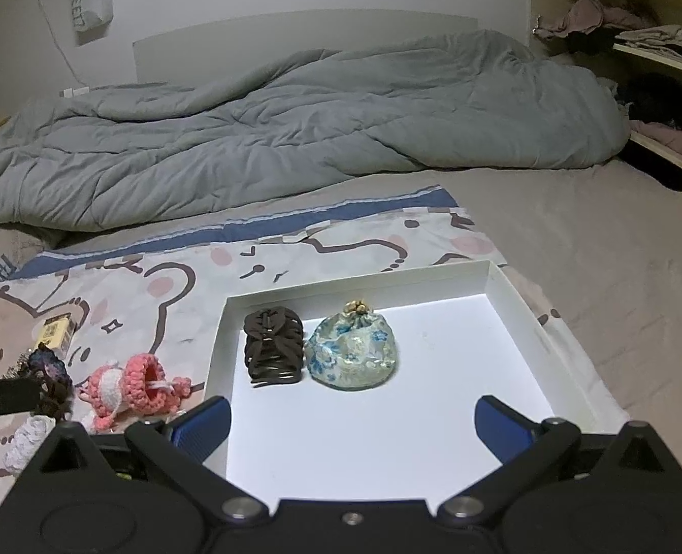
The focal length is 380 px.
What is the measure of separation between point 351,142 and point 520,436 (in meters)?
0.735

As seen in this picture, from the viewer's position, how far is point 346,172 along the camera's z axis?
767 mm

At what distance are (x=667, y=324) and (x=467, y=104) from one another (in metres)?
0.693

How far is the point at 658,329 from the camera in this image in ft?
1.226

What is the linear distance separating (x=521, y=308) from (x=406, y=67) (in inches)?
32.64

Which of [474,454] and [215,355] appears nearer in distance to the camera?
[474,454]

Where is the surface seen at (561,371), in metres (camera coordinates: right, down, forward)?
(0.194, 0.081, 0.285)

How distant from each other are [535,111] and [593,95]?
20.1 centimetres

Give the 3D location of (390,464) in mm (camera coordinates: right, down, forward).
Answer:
(40, 153, 281)

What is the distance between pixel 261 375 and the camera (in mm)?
367

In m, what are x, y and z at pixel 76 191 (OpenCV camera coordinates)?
(-0.553, -0.190, 0.636)

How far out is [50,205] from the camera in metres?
0.609

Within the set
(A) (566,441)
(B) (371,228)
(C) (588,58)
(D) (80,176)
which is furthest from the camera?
(C) (588,58)

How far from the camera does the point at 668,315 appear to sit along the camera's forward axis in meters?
0.390

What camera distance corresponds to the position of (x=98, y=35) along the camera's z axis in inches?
33.78

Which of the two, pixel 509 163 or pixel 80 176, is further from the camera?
pixel 509 163

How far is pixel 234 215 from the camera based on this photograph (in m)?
0.693

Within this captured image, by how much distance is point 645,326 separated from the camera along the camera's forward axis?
383 millimetres

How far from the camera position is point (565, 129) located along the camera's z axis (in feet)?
2.556

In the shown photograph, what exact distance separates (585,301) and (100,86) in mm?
1430

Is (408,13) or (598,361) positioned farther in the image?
(408,13)

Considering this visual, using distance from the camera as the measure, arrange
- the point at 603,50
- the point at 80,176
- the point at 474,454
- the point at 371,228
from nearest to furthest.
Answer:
the point at 474,454, the point at 371,228, the point at 80,176, the point at 603,50

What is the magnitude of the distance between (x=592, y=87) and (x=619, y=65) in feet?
1.226
